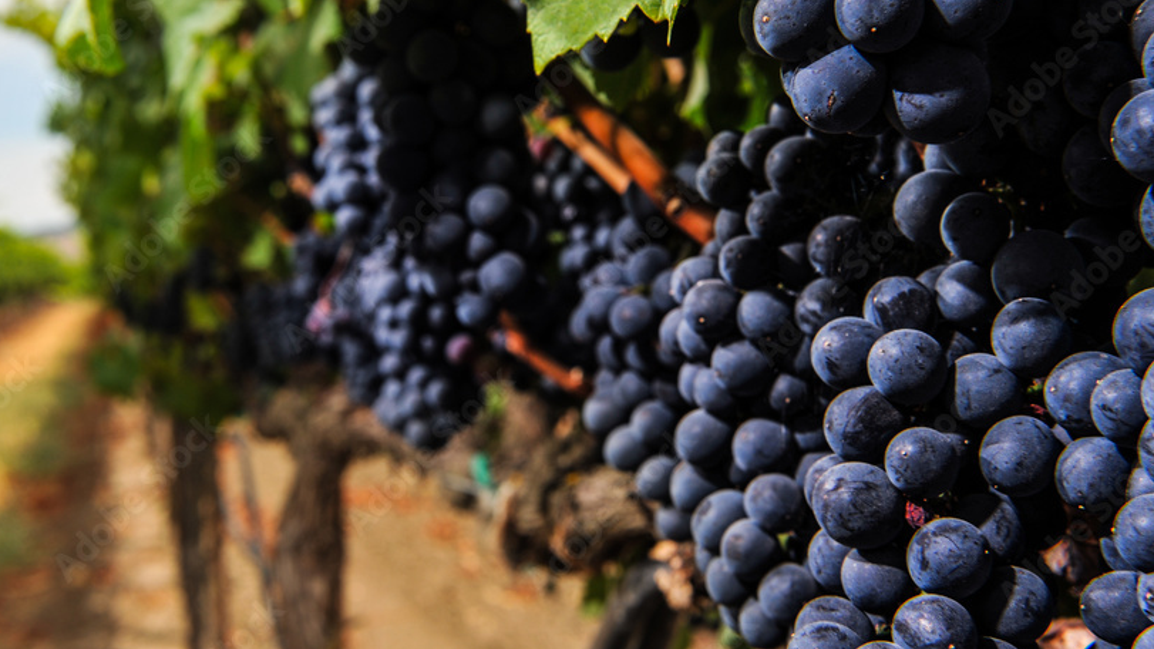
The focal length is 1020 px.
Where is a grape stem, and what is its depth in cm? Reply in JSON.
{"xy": [635, 158], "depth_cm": 23.7}
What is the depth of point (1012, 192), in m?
0.173
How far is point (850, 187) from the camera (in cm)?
19.5
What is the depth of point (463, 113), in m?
0.264
